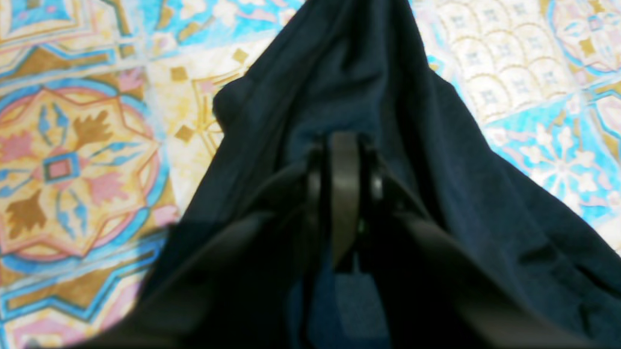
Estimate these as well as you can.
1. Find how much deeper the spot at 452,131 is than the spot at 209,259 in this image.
I'd say 11.0 cm.
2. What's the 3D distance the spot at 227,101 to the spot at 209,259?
Roughly 11.9 cm in a straight line.
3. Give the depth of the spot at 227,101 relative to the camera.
It's about 17.2 cm away.
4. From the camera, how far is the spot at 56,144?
I'd estimate 15.9 cm.
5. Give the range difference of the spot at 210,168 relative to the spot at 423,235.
8.9 cm.
